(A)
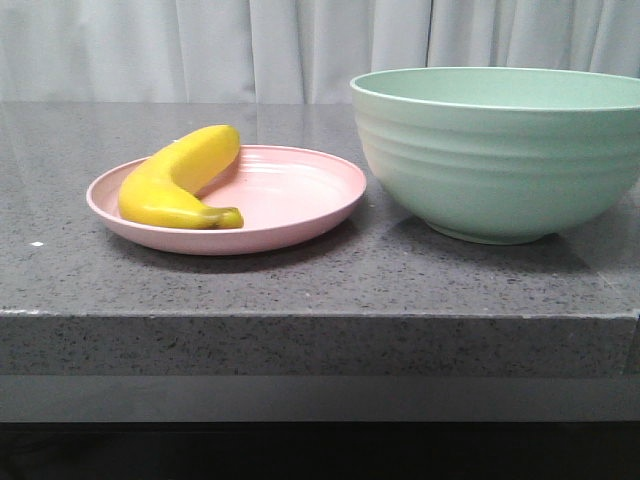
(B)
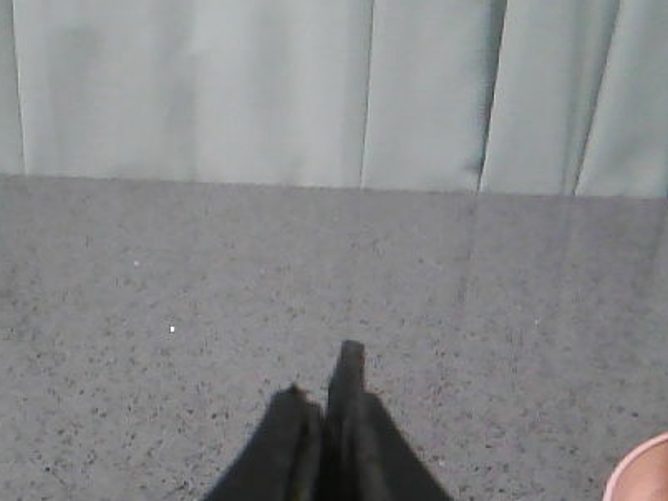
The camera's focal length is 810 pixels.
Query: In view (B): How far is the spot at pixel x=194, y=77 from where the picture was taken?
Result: 736 mm
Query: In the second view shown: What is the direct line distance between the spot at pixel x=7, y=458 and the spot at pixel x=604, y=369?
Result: 350 mm
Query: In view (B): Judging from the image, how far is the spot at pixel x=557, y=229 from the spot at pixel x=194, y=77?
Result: 350 mm
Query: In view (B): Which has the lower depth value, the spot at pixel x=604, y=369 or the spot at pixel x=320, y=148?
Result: the spot at pixel x=604, y=369
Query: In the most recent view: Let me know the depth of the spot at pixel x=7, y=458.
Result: 408 mm
